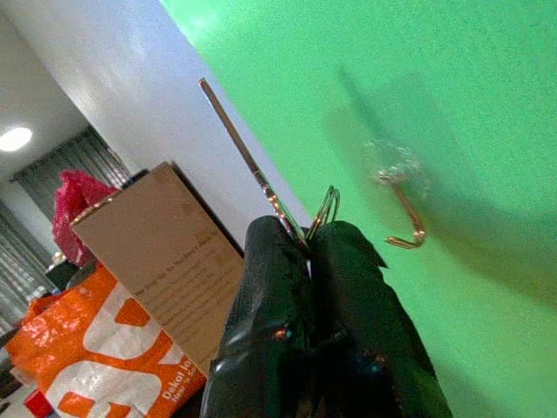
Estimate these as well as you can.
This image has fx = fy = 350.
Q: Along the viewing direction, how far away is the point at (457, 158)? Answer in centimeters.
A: roughly 9.7 centimeters
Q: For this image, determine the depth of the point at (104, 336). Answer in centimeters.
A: roughly 65.6 centimeters
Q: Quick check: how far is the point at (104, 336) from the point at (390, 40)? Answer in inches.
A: roughly 28.6 inches
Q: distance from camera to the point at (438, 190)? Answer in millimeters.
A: roughly 110 millimeters
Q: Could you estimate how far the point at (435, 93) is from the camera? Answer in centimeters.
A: roughly 9.1 centimeters
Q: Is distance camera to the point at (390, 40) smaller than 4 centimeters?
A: no
